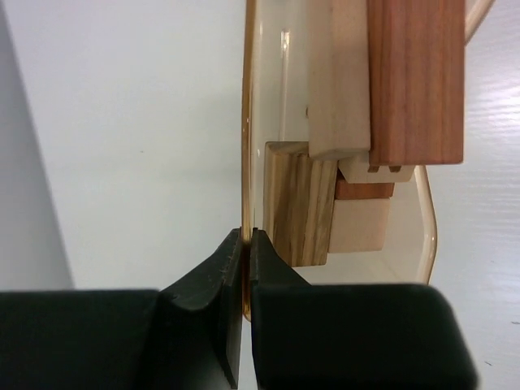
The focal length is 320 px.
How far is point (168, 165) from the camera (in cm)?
27.7
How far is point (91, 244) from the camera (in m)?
0.35
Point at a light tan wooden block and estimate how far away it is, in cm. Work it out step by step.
Location: (358, 231)
Opposite edges: (331, 226), (386, 226)
Size in the image = 386 - 331 = 55 px
True size ≈ 3.0 cm
Depth = focal length × true size / size in the image = 320 × 3.0 / 55 = 17.5 cm
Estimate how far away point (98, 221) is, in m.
0.34
